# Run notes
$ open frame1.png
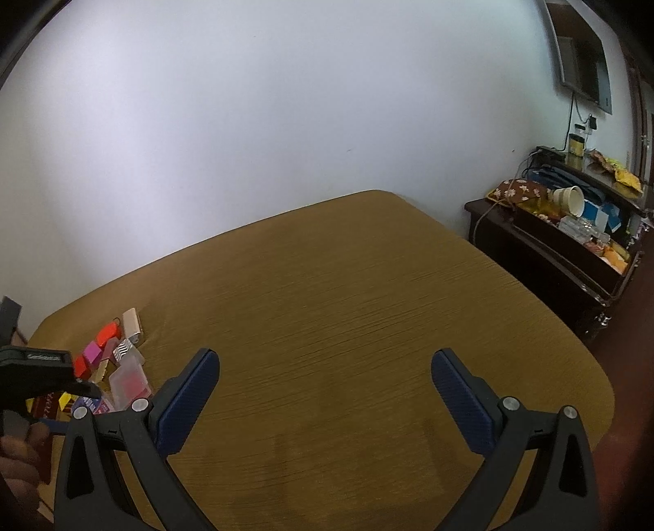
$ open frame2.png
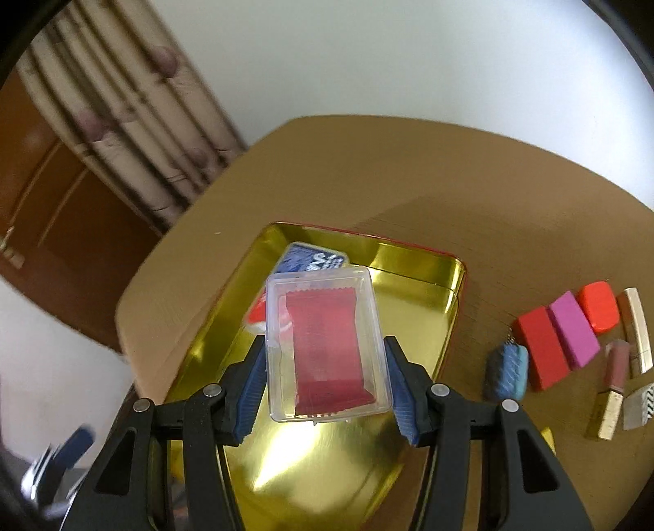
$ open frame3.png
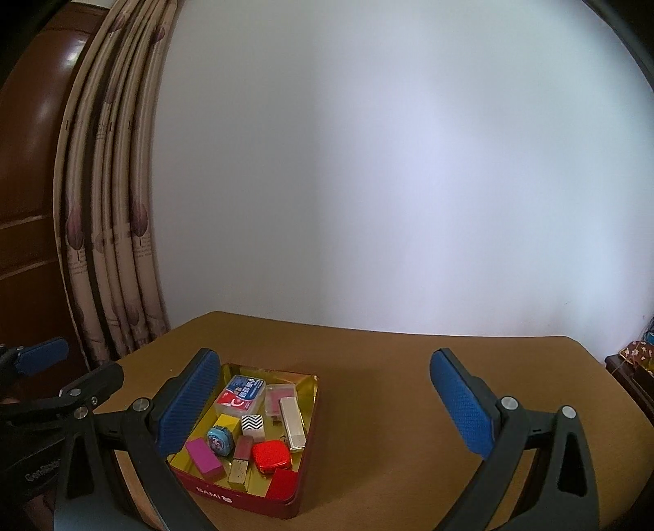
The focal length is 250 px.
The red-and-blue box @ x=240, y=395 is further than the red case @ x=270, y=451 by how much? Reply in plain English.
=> From the camera, the red-and-blue box @ x=240, y=395 is more distant than the red case @ x=270, y=451 by 84 mm.
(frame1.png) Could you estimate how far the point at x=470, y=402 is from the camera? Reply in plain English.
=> Relative to the camera, the point at x=470, y=402 sits at a depth of 71 mm.
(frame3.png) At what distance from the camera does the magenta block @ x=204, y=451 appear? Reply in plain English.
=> Seen from the camera, the magenta block @ x=204, y=451 lies at a depth of 240 mm.
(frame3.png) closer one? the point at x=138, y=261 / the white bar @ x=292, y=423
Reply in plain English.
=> Between the point at x=138, y=261 and the white bar @ x=292, y=423, the one that comes first in depth is the white bar @ x=292, y=423.
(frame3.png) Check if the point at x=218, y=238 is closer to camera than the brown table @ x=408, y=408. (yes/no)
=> No
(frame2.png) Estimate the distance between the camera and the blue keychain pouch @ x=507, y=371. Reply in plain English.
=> In camera coordinates, the blue keychain pouch @ x=507, y=371 has a depth of 123 mm.
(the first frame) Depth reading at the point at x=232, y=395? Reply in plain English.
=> In camera coordinates, the point at x=232, y=395 has a depth of 201 mm.
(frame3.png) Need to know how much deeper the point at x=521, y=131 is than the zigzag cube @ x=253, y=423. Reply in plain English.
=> Taking the zigzag cube @ x=253, y=423 as the reference, the point at x=521, y=131 is farther away by 122 mm.
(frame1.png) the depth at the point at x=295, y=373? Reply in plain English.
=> Along the camera's viewing axis, the point at x=295, y=373 is 212 mm out.
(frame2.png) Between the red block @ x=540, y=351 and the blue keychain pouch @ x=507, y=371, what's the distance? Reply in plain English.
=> The direct distance between the red block @ x=540, y=351 and the blue keychain pouch @ x=507, y=371 works out to 43 mm.
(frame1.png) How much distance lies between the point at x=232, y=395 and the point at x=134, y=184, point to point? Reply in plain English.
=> The Euclidean distance from the point at x=232, y=395 to the point at x=134, y=184 measures 474 mm.
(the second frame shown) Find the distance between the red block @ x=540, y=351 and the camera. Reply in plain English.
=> As far as I can tell, the red block @ x=540, y=351 is 131 mm from the camera.
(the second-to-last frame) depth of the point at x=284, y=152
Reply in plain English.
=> The camera is separated from the point at x=284, y=152 by 428 mm.
